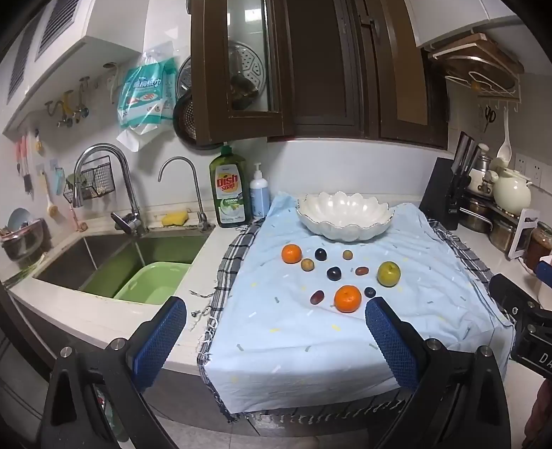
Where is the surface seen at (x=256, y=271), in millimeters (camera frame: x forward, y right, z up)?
(445, -41, -98)

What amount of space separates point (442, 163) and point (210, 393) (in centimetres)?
86.1

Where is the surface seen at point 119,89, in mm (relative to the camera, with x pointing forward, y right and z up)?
(550, -596, 532)

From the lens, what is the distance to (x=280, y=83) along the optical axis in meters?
0.57

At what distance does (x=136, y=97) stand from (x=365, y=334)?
2.985 ft

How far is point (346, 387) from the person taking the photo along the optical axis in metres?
0.24

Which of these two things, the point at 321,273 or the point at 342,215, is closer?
the point at 321,273

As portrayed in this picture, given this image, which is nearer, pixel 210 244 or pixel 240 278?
pixel 240 278

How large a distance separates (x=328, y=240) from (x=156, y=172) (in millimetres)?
661

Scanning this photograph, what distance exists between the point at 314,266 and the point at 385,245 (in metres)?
0.21

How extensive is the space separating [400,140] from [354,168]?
0.25m

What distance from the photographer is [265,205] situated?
2.299ft

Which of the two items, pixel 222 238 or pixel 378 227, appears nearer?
pixel 378 227

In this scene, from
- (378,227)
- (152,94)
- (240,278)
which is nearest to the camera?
(240,278)

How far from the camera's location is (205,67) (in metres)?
0.37

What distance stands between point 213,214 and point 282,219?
0.24 m

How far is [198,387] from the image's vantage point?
10.78 inches

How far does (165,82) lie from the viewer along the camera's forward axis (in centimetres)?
54.4

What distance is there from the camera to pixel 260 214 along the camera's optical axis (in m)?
0.70

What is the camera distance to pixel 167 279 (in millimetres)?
711

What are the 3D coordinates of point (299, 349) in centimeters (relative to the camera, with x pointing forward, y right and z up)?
(26.4, 3.3, -17.2)

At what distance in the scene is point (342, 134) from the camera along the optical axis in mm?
759

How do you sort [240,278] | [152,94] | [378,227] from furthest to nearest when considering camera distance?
[152,94] → [378,227] → [240,278]
